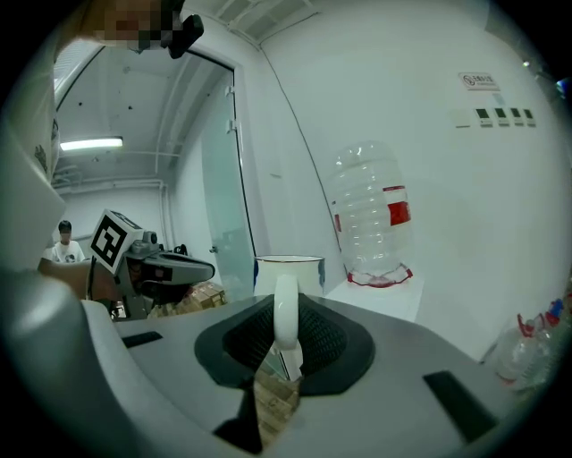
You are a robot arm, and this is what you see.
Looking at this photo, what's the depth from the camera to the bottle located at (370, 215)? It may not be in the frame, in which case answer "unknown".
32.4 cm
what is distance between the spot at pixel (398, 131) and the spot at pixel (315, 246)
70.9 cm
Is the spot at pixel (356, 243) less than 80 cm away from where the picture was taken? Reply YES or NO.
YES
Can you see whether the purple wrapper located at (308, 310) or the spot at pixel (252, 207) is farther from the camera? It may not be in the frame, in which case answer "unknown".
unknown
